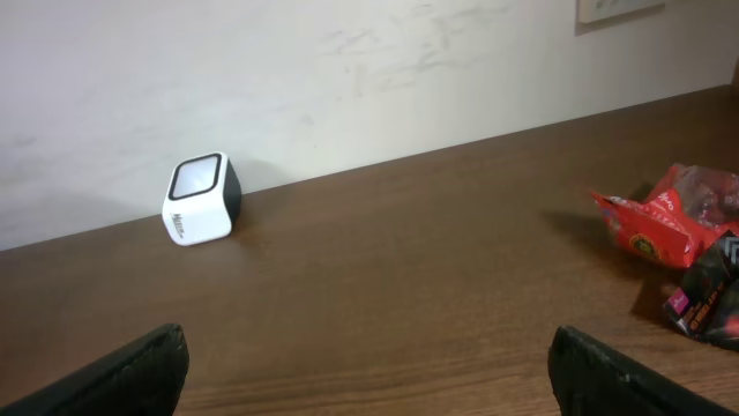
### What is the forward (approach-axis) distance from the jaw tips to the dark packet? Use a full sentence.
Ignoring sideways offset, the dark packet is ahead of the fingertips along the approach axis by 132 mm.

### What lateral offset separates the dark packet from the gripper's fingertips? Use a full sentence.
The arm's lateral step to align the jaws with the dark packet is 227 mm to the right.

